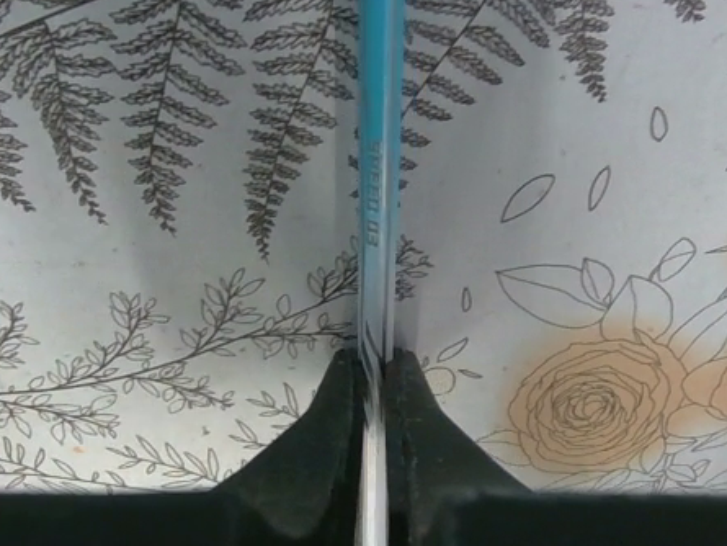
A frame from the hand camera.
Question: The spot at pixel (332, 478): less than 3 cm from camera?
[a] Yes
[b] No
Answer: [b] No

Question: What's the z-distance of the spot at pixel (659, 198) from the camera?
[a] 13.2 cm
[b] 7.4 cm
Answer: [a] 13.2 cm

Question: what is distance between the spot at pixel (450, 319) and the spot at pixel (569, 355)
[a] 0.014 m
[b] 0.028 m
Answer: [b] 0.028 m

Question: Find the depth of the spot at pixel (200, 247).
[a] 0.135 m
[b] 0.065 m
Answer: [a] 0.135 m

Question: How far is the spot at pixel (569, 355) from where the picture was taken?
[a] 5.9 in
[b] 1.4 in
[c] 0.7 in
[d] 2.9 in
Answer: [a] 5.9 in

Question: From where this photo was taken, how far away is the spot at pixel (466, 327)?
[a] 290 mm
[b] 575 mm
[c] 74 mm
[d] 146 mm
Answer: [d] 146 mm

